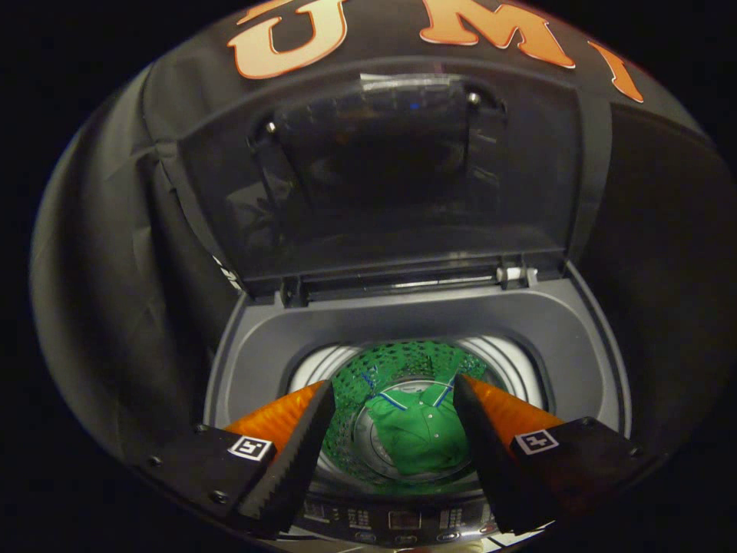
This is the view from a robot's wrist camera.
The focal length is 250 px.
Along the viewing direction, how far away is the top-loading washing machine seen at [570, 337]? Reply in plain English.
15.8 centimetres or so.
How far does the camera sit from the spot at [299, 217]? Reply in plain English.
Close to 21.9 centimetres.
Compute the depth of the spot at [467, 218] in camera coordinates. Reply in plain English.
Depth: 20.2 centimetres.
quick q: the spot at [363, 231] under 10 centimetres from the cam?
No.
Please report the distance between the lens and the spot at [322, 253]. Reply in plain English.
Around 24.0 centimetres.
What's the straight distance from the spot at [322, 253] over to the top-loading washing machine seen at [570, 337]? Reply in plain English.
The distance is about 25.3 centimetres.
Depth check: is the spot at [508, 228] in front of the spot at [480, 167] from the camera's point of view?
No.
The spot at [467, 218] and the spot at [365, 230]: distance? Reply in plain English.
The distance is about 9.3 centimetres.
